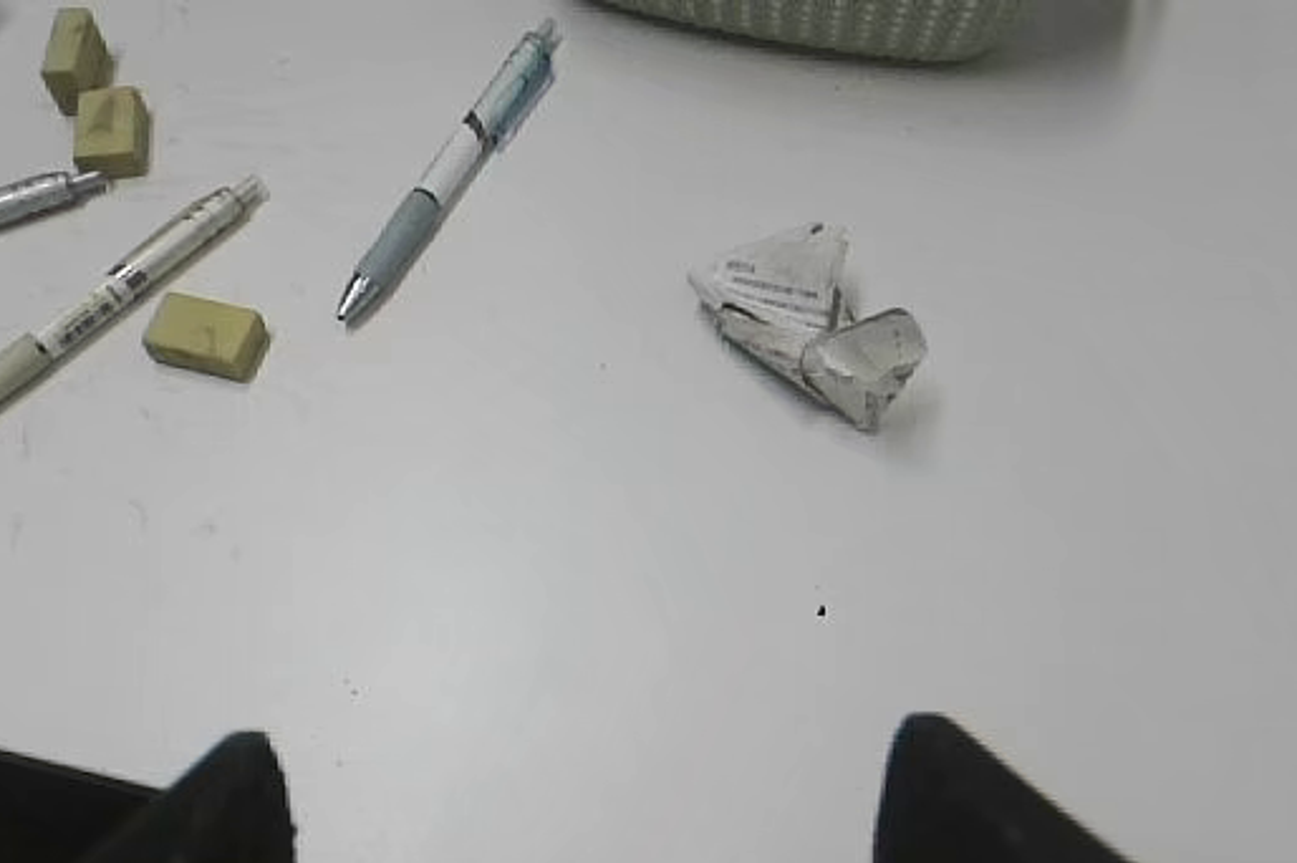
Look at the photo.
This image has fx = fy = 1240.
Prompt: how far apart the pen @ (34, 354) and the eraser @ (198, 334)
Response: 5.2 cm.

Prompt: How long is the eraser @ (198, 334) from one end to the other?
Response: 3.6 cm.

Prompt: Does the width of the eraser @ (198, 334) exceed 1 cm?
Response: Yes.

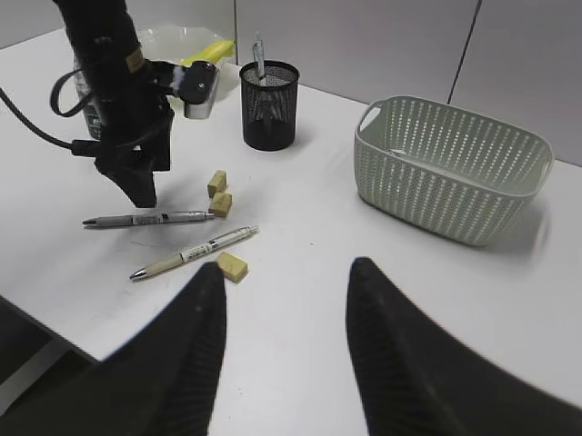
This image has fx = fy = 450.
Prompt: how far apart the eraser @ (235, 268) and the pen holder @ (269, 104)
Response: 24.2 cm.

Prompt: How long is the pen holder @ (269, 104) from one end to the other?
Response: 12.4 cm.

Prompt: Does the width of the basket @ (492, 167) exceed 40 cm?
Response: No.

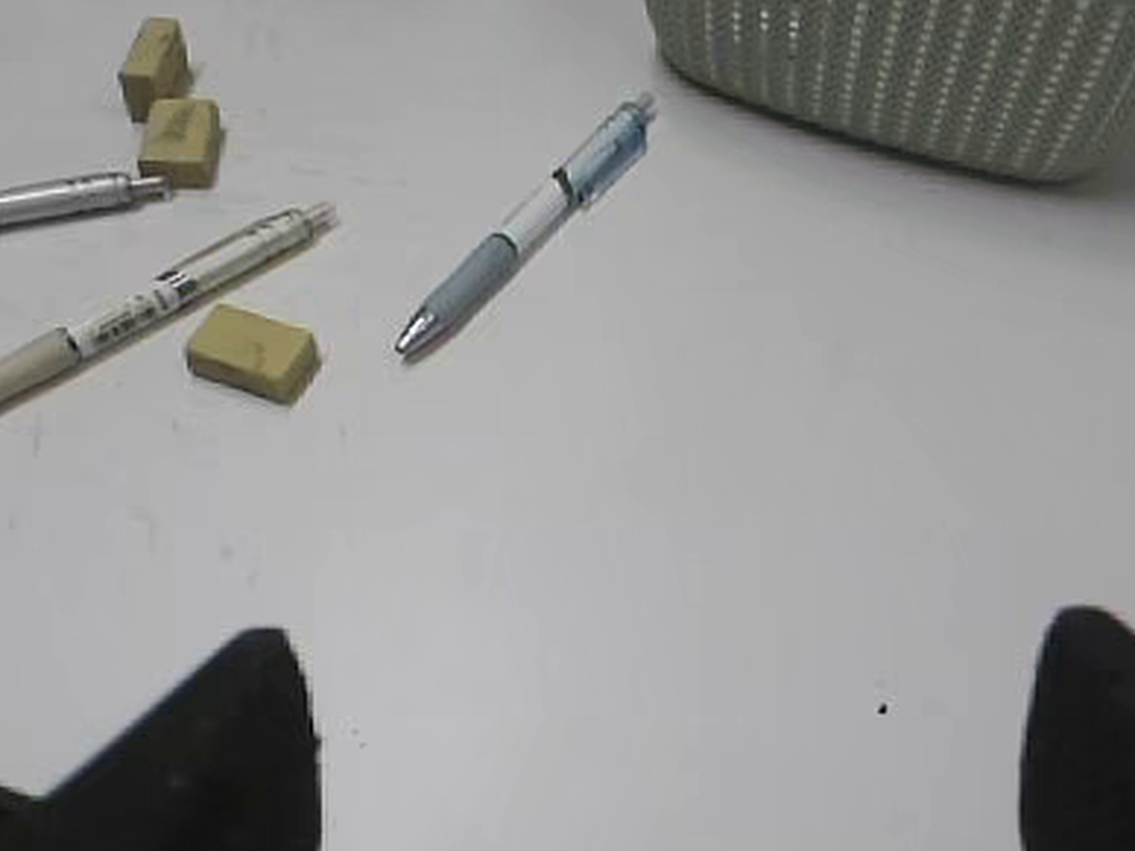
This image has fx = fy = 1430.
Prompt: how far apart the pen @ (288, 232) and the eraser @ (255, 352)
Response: 5.5 cm.

